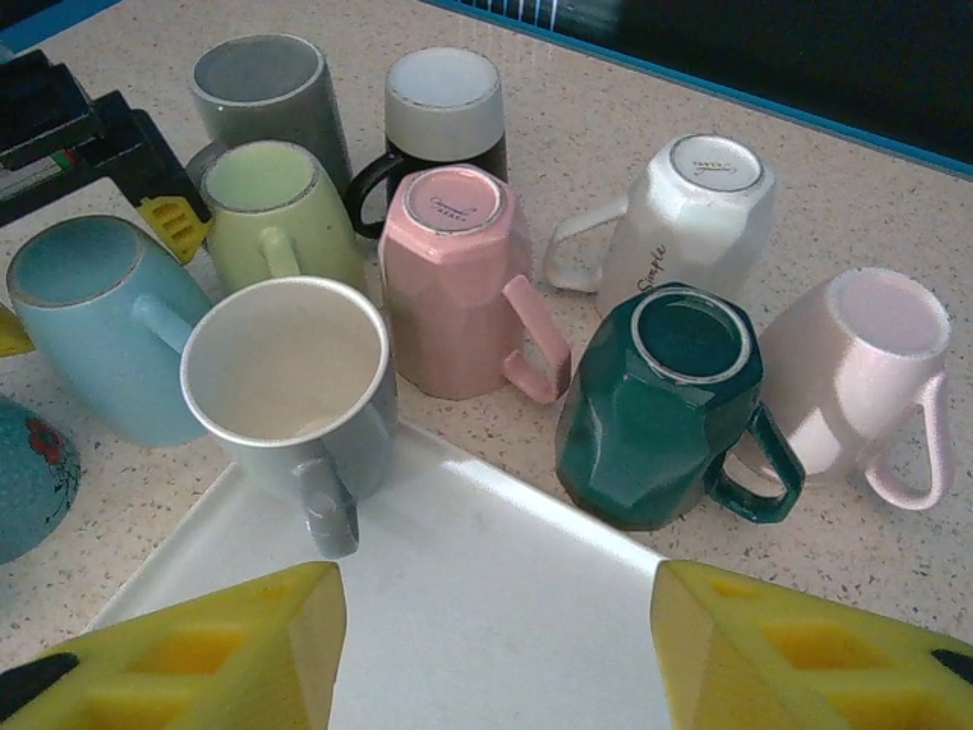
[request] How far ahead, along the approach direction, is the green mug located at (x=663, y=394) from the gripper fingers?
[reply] about 12.9cm
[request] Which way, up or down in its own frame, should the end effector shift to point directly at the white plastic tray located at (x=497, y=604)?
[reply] down
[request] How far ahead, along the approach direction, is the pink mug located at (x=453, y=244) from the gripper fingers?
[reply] about 19.2cm
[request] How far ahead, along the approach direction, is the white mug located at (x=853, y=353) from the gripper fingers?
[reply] about 15.9cm
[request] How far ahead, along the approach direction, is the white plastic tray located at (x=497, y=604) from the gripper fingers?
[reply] about 13.5cm
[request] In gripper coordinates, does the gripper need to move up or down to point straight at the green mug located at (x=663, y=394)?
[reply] down
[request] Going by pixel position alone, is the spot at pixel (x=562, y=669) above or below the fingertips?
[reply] below
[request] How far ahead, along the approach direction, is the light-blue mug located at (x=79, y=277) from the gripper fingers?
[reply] about 18.0cm
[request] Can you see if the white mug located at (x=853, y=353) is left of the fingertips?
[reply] no
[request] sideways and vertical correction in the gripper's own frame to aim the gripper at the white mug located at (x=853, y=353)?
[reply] right: 15.2cm; down: 3.1cm
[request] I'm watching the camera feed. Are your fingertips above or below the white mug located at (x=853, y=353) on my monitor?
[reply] below
